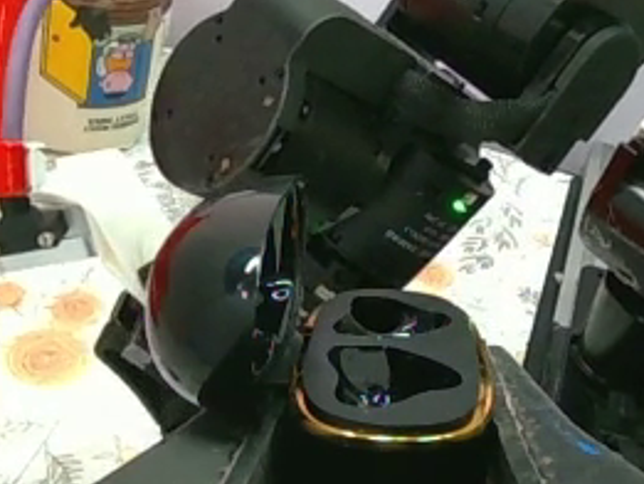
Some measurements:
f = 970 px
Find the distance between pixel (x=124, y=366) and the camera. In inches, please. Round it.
14 inches
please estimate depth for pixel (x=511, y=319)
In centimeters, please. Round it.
60 centimeters
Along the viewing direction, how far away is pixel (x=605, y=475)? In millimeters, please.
90 millimeters
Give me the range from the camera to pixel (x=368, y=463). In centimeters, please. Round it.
11 centimeters
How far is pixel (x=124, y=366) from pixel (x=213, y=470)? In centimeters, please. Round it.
27 centimeters
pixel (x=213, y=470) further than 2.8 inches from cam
yes
